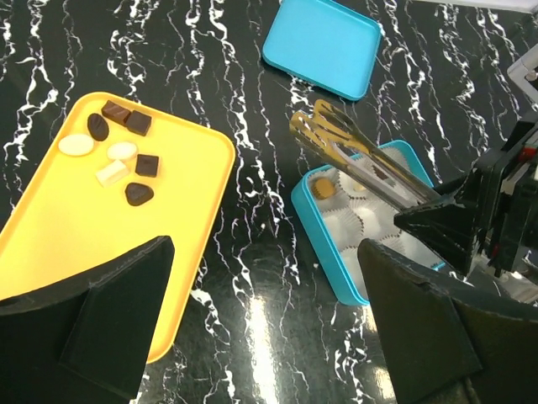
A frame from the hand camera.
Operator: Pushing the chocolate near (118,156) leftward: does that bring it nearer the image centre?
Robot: no
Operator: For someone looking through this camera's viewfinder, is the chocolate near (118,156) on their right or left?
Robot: left
